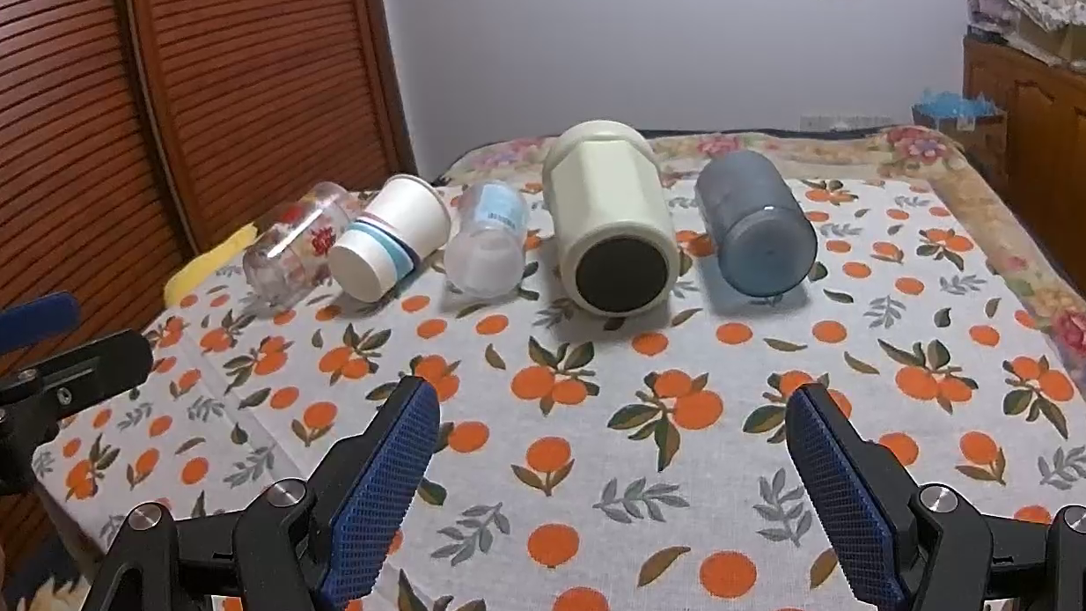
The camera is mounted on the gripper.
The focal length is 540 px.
Taking depth into account, what's the distance between the blue-grey cup seen at (755, 234) and the large cream tumbler seen at (614, 230) (millimetres)?
83

Estimate the large cream tumbler seen at (614, 230)'s real width, not how big it looks in the image. [millimetres]
68

Compute the depth of the blue-grey cup seen at (755, 234) in camera coordinates. [millimetres]
308

